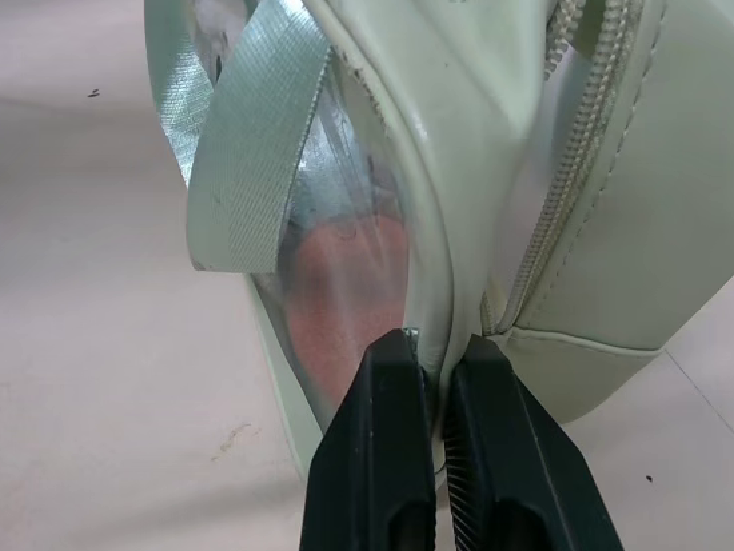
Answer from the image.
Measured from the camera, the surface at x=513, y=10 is 7.8 centimeters away.
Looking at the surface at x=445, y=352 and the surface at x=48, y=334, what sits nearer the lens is the surface at x=445, y=352.
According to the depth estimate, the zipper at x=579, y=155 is 8.4 centimeters from the camera.
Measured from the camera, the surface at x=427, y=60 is 7.6 centimeters away.
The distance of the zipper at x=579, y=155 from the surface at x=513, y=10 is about 2.4 centimeters.
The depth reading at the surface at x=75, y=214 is 23.7 centimeters.
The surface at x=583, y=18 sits 7.9 centimeters from the camera.
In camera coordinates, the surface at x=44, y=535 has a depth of 16.1 centimeters.
